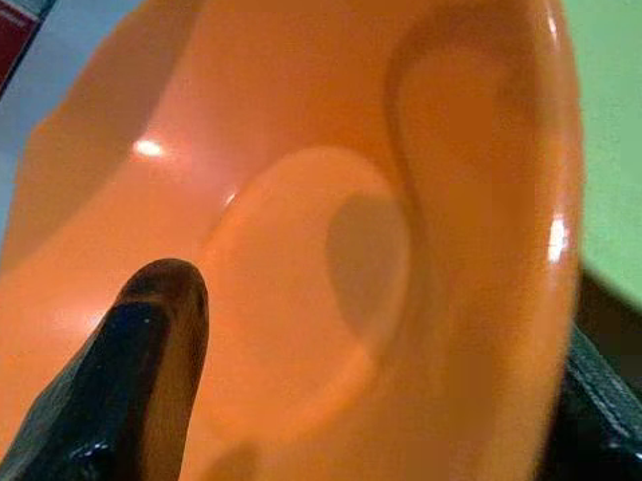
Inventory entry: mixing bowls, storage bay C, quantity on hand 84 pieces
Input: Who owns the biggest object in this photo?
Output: Can't tell from the photo.
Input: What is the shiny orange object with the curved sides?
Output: It looks like an orange bowl.
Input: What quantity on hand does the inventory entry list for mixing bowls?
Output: The entry lists 84 pieces on hand.
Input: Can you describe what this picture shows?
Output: A close-up view into a glossy orange bowl, with dark gripper fingers at the lower edges and a light green surface at the right.
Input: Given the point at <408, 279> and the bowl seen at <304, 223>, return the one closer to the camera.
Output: The point at <408, 279>.
